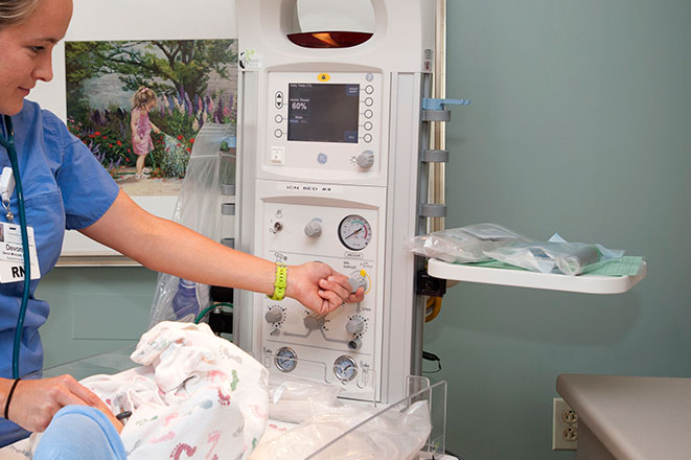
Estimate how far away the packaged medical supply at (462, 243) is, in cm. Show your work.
Edge pixels: (415, 255), (522, 236)
True size ≈ 17.6 cm
Size in the image = √((522 − 415)² + (255 − 236)²) = 109 px
Focal length ≈ 930 px
Depth = focal length × true size ÷ size in the image = 930 × 17.6 ÷ 109 = 150.2 cm
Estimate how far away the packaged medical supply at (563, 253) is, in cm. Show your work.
Edge pixels: (491, 249), (612, 260)
True size ≈ 18.9 cm
Size in the image = √((612 − 491)² + (260 − 249)²) = 121 px
Depth = focal length × true size ÷ size in the image = 930 × 18.9 ÷ 121 = 145.3 cm
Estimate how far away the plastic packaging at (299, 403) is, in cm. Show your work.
Edge pixels: (268, 402), (338, 402)
True size ≈ 11.2 cm
Size in the image = 338 − 268 = 70 px
Depth = focal length × true size ÷ size in the image = 930 × 11.2 ÷ 70 = 148.8 cm
